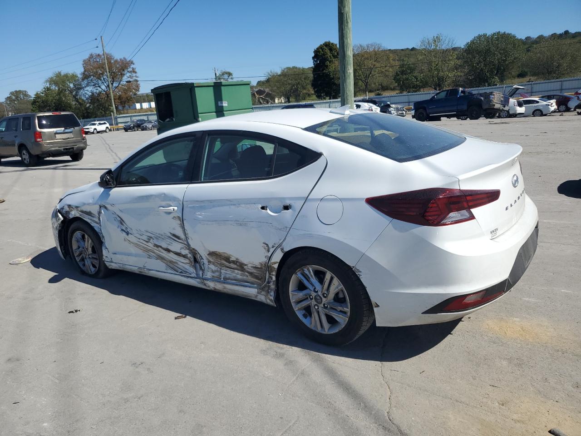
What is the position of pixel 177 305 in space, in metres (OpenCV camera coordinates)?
(-1.07, 0.83, 4.43)

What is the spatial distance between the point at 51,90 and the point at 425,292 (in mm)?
84101

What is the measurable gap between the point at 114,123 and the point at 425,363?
6654cm

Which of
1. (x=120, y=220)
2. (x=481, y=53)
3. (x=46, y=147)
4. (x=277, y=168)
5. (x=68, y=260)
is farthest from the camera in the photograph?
(x=481, y=53)

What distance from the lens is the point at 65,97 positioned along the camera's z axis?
75625mm

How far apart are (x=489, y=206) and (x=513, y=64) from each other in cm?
6688

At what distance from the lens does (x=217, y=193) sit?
3.74m

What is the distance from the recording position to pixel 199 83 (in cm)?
1049

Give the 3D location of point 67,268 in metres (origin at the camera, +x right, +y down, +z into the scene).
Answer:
(-2.70, 0.61, 5.69)

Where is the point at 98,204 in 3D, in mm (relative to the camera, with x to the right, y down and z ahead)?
(-1945, -140, 4754)

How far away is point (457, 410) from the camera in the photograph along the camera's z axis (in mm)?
2684

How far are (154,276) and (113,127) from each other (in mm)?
61328

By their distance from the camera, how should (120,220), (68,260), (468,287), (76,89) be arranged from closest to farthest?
(468,287), (120,220), (68,260), (76,89)

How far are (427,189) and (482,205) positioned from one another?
0.39 metres

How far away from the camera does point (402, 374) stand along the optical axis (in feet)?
10.1

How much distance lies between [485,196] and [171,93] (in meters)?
9.50

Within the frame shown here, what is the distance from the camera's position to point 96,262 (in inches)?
201

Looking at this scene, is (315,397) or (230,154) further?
(230,154)

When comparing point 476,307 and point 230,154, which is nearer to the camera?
point 476,307

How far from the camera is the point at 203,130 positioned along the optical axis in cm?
405

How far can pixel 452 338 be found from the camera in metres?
3.47

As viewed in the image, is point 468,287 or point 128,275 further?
point 128,275

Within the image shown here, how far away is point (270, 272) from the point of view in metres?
3.54
